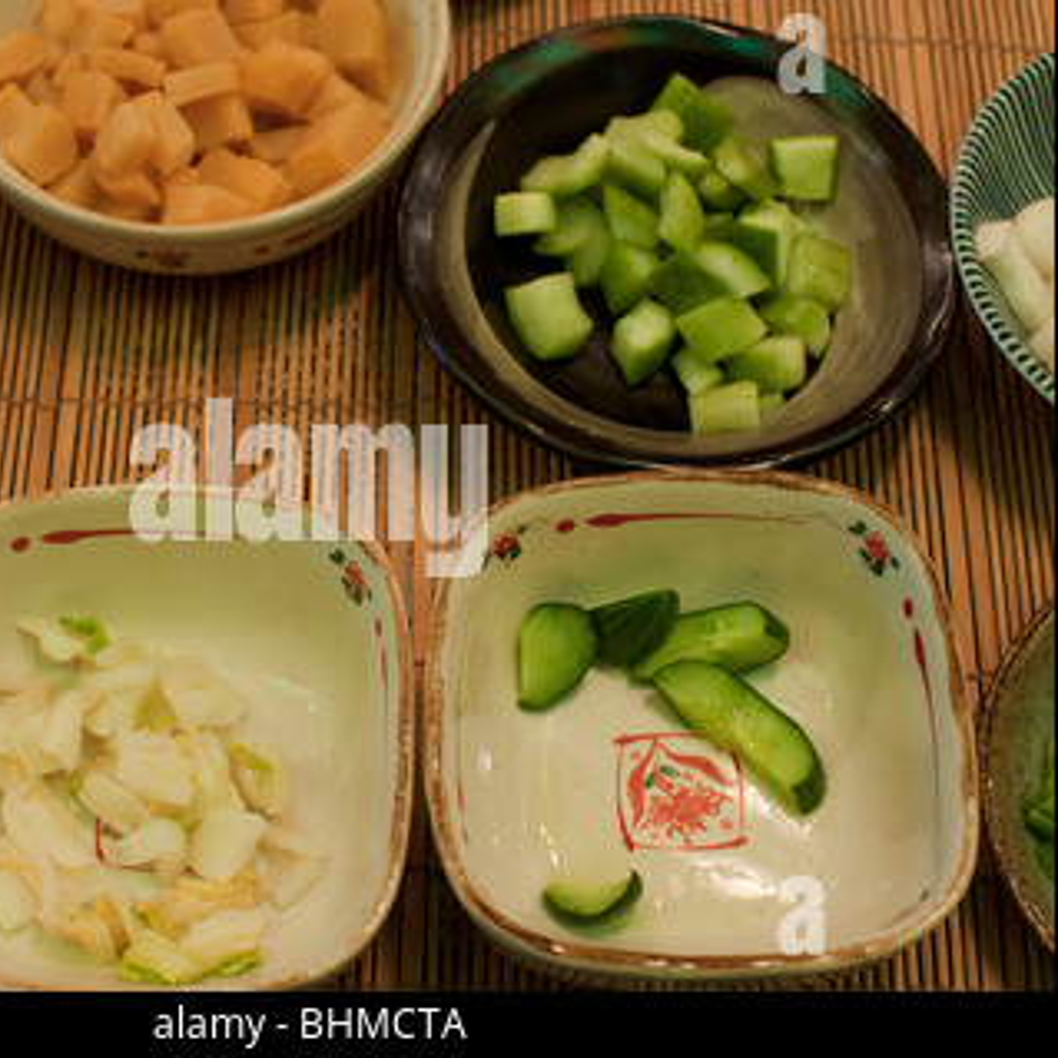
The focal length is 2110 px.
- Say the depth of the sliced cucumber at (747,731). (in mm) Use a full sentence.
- Measured from the camera, the sliced cucumber at (747,731) is 543 millimeters away.
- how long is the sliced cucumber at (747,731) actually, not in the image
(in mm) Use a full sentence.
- The object referred to as the sliced cucumber at (747,731) is roughly 52 millimeters long.
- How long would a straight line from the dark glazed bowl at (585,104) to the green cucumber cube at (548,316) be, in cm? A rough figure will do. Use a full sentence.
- Taking depth into account, the dark glazed bowl at (585,104) and the green cucumber cube at (548,316) are 7 centimeters apart.
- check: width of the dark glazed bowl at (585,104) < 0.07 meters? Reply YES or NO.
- NO
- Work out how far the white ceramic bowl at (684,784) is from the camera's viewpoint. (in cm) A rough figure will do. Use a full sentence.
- The distance between the lens and the white ceramic bowl at (684,784) is 55 centimeters.
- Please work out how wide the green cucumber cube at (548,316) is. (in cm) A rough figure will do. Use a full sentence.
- To fit around the green cucumber cube at (548,316), the fingers should spread 2 centimeters.
